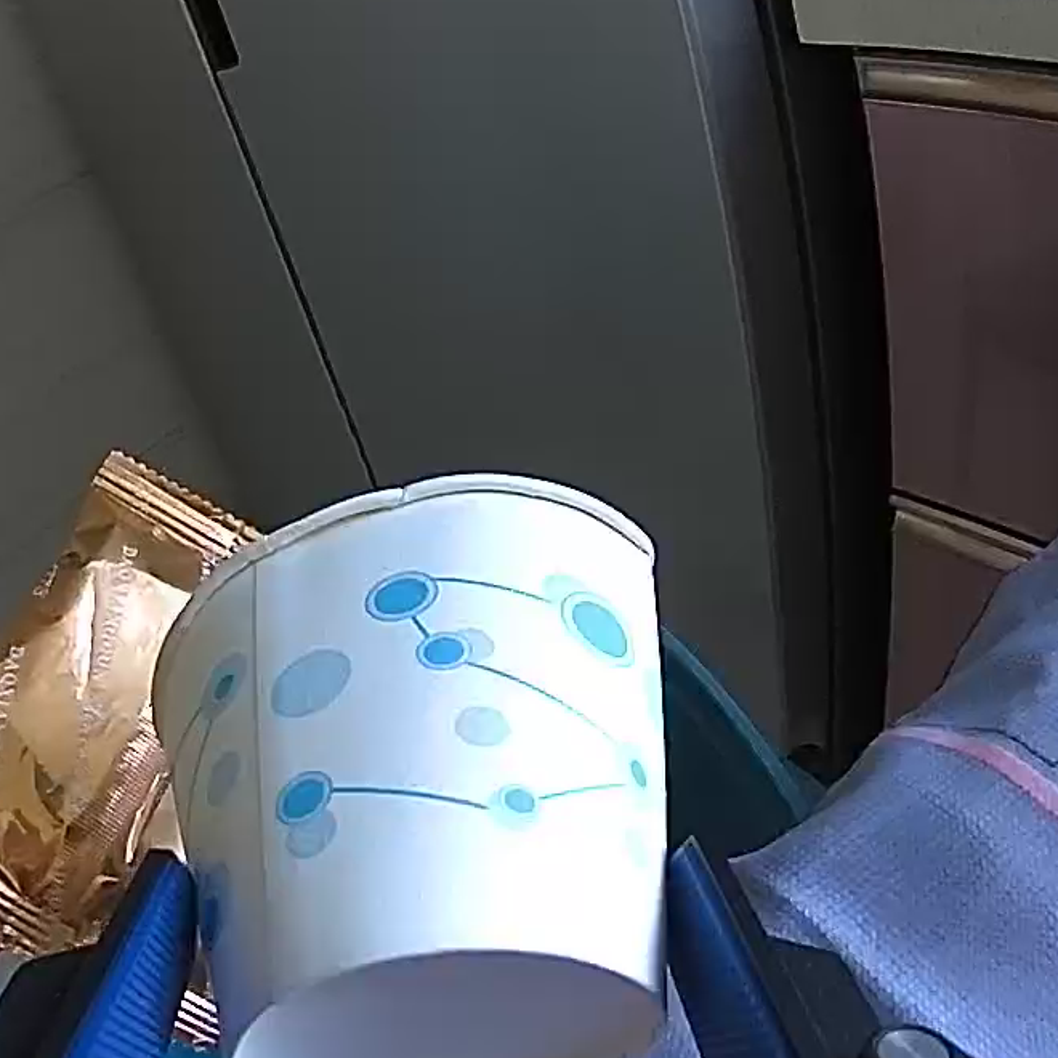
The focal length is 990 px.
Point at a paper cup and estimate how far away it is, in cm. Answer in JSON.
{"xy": [412, 726], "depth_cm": 10.9}
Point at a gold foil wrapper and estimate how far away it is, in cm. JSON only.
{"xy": [56, 733], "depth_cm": 19.2}
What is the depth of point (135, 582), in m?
0.209
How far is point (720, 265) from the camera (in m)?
0.541
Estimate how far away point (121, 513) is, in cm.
21.2
